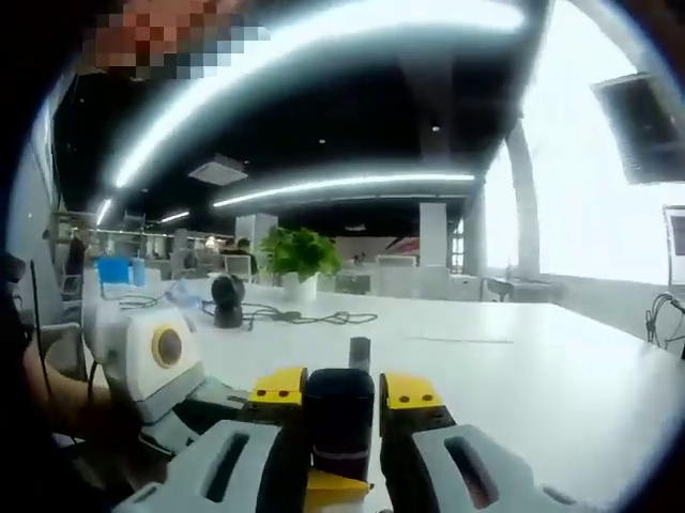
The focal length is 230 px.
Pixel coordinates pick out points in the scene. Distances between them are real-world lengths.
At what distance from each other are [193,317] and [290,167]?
3.455 meters

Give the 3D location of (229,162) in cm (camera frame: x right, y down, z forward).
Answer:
(-191.8, -156.6, 292.5)

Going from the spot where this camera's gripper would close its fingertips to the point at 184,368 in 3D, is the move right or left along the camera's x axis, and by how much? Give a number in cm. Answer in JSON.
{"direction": "left", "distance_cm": 12.9}

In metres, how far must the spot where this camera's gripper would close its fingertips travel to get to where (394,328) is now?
0.492

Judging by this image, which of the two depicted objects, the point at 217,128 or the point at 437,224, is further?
the point at 437,224

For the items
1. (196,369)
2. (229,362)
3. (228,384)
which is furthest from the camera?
(229,362)

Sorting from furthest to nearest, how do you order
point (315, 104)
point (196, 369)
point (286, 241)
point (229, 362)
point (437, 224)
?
1. point (437, 224)
2. point (315, 104)
3. point (286, 241)
4. point (229, 362)
5. point (196, 369)

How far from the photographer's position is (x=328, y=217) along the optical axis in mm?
4818

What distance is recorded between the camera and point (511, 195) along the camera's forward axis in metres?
2.071

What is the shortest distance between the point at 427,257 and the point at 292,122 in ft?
11.755

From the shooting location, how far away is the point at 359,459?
79 mm

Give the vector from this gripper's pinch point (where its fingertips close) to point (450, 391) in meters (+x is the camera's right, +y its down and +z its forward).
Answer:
(0.130, 0.132, 0.144)

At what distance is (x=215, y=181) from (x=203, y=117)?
1.629 meters

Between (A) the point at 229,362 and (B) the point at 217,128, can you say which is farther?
(B) the point at 217,128

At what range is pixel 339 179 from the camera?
12.120 ft

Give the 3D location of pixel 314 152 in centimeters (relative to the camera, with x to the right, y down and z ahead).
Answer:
(-56.9, -164.0, 304.5)

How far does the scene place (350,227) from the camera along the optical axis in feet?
15.880

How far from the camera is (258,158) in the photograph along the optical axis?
3.086 meters

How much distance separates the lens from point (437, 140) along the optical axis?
2.582 metres

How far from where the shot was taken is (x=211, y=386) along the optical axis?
0.133 metres

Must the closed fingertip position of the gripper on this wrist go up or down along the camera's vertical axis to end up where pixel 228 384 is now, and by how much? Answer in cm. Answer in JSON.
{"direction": "down", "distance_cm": 12.2}

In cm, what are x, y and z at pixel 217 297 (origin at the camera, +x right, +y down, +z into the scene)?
(-34.4, 8.8, 50.5)

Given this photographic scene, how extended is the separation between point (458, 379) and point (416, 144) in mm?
3139

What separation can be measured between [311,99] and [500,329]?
254.1 cm

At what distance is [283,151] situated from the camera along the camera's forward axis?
2961 mm

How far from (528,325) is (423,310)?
1.286ft

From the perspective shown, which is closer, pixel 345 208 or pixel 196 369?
pixel 196 369
